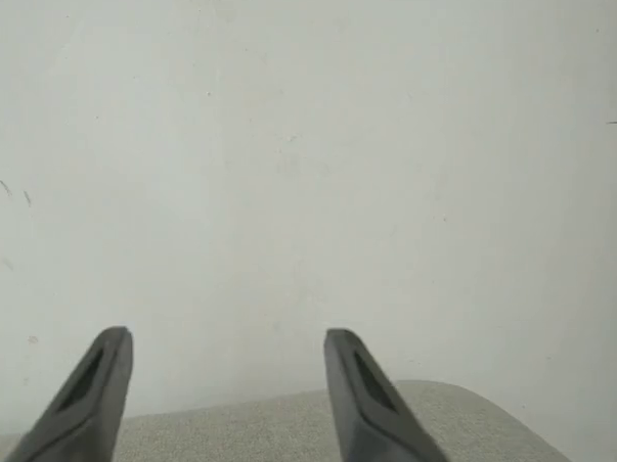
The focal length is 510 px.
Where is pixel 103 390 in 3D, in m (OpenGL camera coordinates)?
(-0.036, -0.029, -0.084)

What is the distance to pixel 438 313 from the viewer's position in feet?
2.07

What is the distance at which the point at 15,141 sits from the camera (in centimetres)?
44.8

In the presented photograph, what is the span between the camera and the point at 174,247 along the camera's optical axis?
520mm

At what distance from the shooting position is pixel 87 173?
1.558 feet

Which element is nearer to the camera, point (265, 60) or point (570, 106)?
point (265, 60)

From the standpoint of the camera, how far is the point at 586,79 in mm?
609

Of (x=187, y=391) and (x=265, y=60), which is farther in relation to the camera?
(x=187, y=391)

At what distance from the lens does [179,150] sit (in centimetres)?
49.8

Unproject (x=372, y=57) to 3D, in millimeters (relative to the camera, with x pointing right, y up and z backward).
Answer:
(62, 172, -537)

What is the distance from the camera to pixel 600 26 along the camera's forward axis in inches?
23.59

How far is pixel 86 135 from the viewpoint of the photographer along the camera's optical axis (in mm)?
467

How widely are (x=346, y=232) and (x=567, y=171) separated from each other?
0.27 meters

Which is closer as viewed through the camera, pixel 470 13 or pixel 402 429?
pixel 402 429

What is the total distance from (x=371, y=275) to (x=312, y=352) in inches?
4.50

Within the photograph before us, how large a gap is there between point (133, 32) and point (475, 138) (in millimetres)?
372

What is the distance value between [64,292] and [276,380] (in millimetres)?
266

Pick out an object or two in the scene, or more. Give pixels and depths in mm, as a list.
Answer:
- plain white wall (233,116): 506 mm
